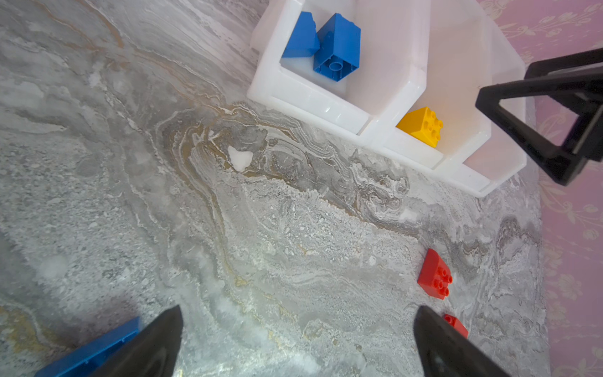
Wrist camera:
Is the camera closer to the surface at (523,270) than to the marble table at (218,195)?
no

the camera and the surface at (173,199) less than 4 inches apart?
no

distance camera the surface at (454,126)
Estimated at 27.5 centimetres.

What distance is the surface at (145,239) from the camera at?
Estimated at 15.9 centimetres.

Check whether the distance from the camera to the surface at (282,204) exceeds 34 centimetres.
no

